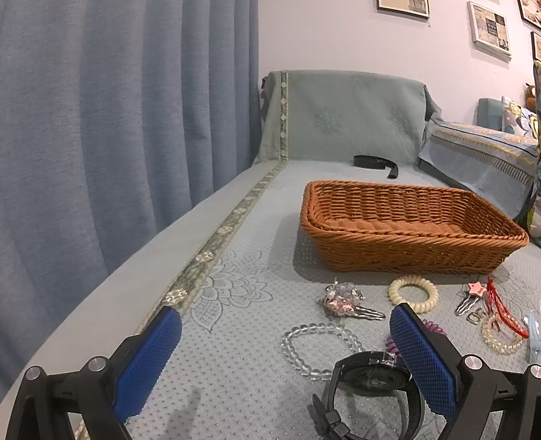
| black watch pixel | (368,402) |
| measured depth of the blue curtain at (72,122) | 311mm |
